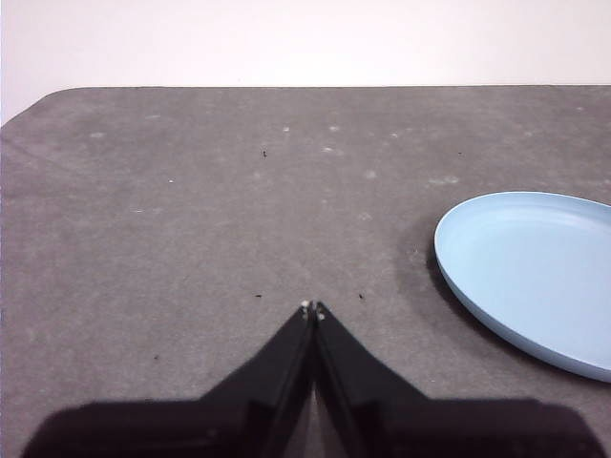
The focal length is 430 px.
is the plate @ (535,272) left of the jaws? no
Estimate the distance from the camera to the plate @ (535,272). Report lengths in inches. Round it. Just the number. 13
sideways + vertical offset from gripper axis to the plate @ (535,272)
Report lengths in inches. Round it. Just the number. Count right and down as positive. 7, 3
